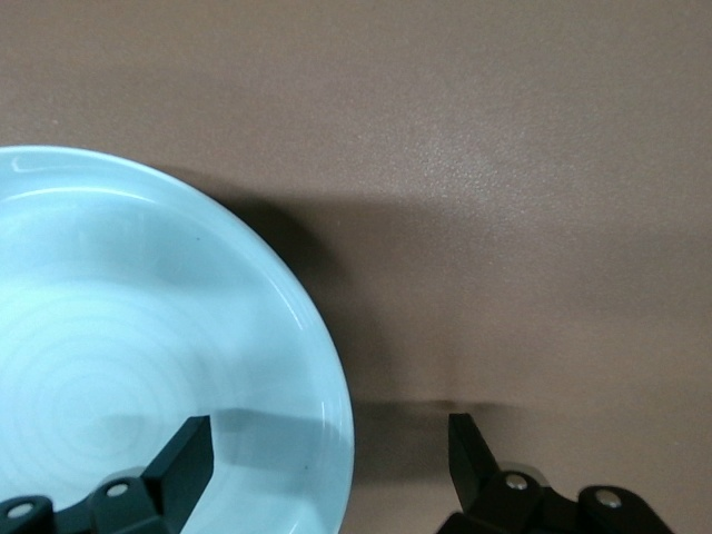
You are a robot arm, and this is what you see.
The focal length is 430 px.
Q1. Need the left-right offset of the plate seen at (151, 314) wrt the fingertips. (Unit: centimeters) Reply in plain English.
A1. Maybe 6.0 centimetres left.

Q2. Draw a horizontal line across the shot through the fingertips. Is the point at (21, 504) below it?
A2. Yes.

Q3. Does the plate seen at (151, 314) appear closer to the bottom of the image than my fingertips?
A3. No.

